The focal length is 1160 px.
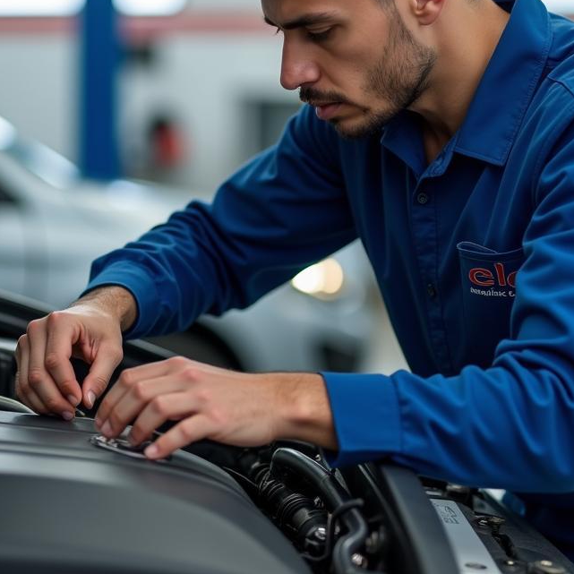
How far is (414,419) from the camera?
128 centimetres

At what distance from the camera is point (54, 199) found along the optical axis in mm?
4054

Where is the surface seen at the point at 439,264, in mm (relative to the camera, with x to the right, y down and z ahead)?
(218, -32, 1682)

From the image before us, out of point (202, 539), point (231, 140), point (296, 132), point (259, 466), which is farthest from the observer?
point (231, 140)

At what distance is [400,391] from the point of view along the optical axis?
1.29 meters

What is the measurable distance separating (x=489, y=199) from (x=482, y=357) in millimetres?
232

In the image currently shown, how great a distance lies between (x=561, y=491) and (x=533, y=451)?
0.26ft

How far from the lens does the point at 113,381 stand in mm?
1905

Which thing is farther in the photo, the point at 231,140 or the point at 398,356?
the point at 231,140

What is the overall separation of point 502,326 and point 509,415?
1.18 feet

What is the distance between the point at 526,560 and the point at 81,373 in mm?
680

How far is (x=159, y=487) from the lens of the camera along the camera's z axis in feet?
3.91

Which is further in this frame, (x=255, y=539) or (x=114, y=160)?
(x=114, y=160)

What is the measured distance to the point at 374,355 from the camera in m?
5.96

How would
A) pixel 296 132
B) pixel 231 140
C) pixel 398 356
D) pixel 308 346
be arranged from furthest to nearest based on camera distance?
pixel 231 140 → pixel 398 356 → pixel 308 346 → pixel 296 132

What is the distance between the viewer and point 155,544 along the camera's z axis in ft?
3.69

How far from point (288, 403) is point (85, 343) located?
1.30 ft

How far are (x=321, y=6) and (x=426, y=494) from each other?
632 millimetres

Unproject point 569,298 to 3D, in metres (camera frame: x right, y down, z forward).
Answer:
(0.31, 0.01, 1.28)

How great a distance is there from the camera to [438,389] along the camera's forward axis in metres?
1.27

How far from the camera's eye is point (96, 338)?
5.19ft

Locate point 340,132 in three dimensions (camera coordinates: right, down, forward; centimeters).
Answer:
(8, -22, 164)

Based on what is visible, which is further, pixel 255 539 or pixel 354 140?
pixel 354 140
